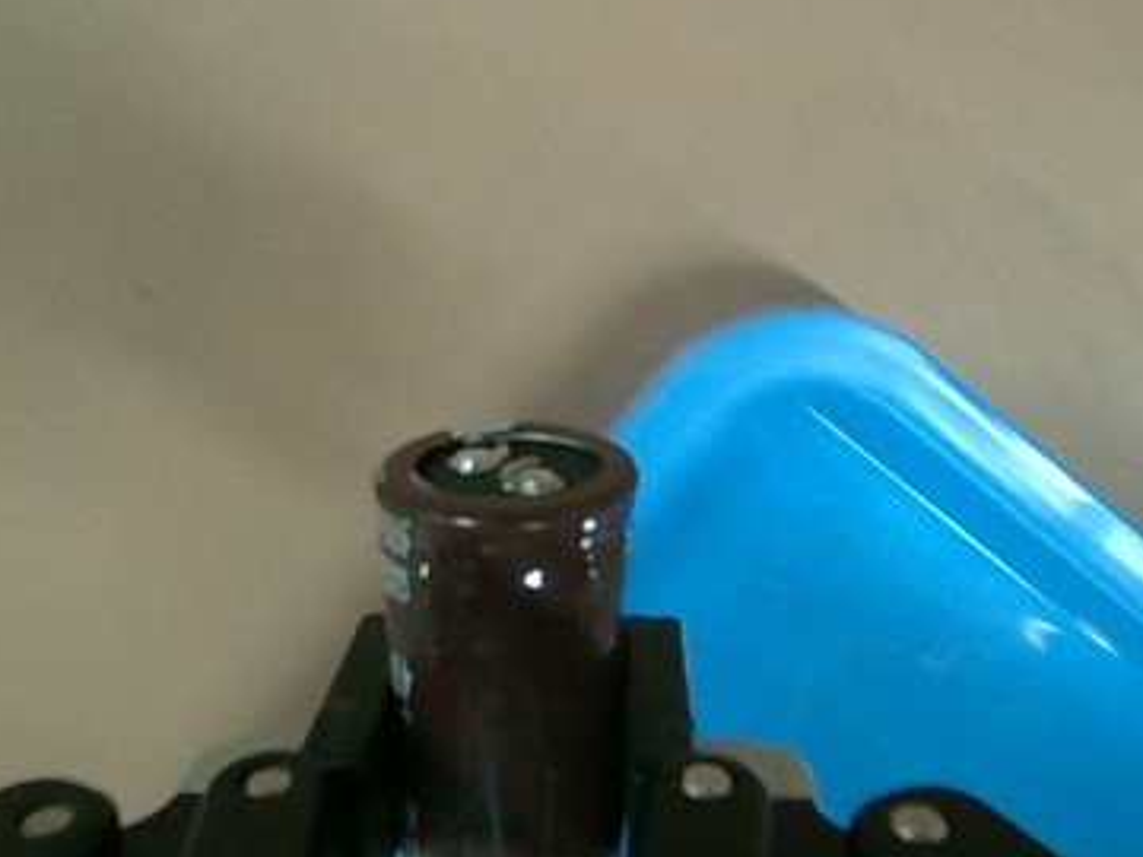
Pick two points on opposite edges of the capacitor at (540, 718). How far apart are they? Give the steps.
Actual size ≈ 2.4 cm
Edge pixels: (404, 718), (620, 718)
Apparent size = 620 − 404 = 216 px
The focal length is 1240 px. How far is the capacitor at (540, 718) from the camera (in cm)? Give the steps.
Depth = focal length × actual size / apparent size = 1240 × 2.4 / 216 = 13.8 cm
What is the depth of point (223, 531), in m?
0.271
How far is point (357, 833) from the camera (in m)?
0.125
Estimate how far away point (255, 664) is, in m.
0.275
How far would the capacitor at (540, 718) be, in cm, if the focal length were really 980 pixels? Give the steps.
Depth = focal length × actual size / apparent size = 980 × 2.4 / 216 = 10.9 cm
